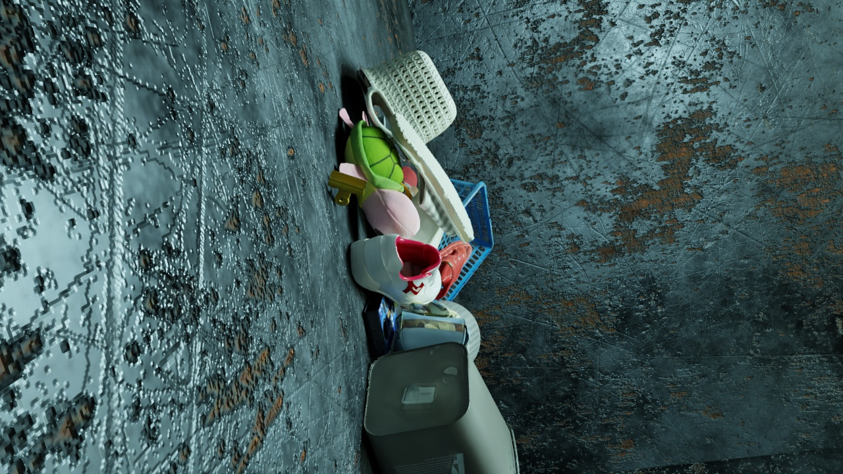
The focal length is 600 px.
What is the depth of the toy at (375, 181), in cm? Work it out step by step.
Edges: (341, 109), (413, 236)
True size across the line of sight ≈ 23.6 cm
Size in the image = √((413 − 341)² + (236 − 109)²) = 146 px
Depth = focal length × true size / size in the image = 600 × 23.6 / 146 = 97.0 cm
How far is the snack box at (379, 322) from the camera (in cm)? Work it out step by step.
Edges: (379, 294), (373, 359)
True size across the line of sight ≈ 10.8 cm
Size in the image = √((379 − 373)² + (359 − 294)²) = 65 px
Depth = focal length × true size / size in the image = 600 × 10.8 / 65 = 99.7 cm
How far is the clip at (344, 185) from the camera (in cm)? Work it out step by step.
Edges: (327, 184), (366, 184)
True size across the line of sight ≈ 5.4 cm
Size in the image = 366 − 327 = 39 px
Depth = focal length × true size / size in the image = 600 × 5.4 / 39 = 83.1 cm
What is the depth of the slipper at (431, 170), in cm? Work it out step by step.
Edges: (393, 114), (473, 237)
True size across the line of sight ≈ 25.1 cm
Size in the image = √((473 − 393)² + (237 − 114)²) = 147 px
Depth = focal length × true size / size in the image = 600 × 25.1 / 147 = 102.4 cm
